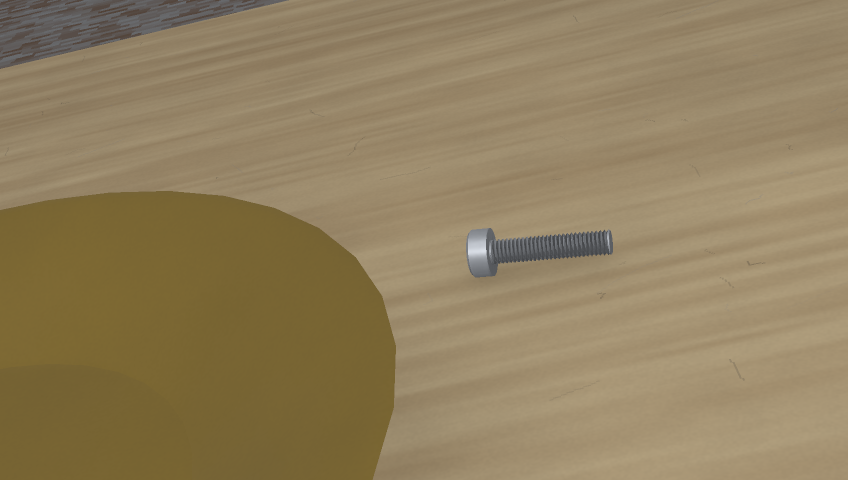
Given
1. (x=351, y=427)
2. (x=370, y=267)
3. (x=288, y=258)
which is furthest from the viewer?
(x=370, y=267)

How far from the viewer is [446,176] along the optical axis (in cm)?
28.5

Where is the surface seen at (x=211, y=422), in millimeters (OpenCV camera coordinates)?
(-37, 31, 213)

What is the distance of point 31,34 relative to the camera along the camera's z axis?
266.3cm

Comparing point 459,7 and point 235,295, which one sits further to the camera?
point 459,7

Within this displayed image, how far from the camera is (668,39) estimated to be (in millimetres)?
323

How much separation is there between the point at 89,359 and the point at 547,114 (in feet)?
0.410

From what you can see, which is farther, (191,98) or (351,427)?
(191,98)

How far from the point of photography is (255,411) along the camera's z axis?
0.676ft

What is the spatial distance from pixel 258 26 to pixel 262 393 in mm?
223

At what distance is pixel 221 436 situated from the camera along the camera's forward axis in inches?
8.16

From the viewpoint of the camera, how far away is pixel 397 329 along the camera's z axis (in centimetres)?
23.5

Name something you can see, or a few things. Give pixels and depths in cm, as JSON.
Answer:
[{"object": "bolt", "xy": [530, 249], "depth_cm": 23.8}]

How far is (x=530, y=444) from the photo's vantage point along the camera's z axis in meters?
0.198

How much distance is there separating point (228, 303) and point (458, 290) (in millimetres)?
45

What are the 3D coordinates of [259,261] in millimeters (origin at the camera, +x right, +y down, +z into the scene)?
(-31, 4, 235)

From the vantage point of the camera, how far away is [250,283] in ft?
0.762

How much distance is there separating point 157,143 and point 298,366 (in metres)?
0.152
